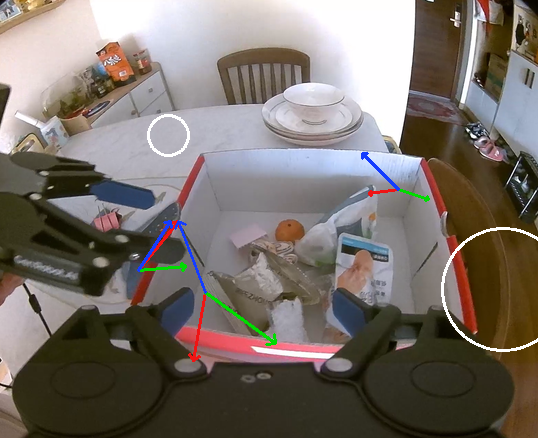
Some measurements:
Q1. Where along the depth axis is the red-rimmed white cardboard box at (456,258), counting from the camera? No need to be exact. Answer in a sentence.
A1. That's 177 millimeters.

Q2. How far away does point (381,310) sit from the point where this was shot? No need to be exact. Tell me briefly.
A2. Close to 86 millimeters.

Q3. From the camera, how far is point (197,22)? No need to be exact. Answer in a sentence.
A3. Its depth is about 943 millimeters.

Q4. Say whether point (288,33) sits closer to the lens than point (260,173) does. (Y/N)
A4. N

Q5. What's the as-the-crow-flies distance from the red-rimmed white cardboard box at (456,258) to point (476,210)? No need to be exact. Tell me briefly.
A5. Close to 207 millimeters.

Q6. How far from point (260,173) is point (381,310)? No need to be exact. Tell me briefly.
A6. Somewhere around 261 millimeters.

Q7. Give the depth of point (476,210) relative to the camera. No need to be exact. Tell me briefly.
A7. 301 millimeters, roughly.

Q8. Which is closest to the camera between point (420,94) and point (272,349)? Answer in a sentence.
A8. Point (272,349) is nearer.

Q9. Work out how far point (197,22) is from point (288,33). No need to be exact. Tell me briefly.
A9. Approximately 445 millimeters.

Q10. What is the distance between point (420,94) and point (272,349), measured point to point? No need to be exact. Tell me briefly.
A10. Roughly 3091 millimeters in a straight line.

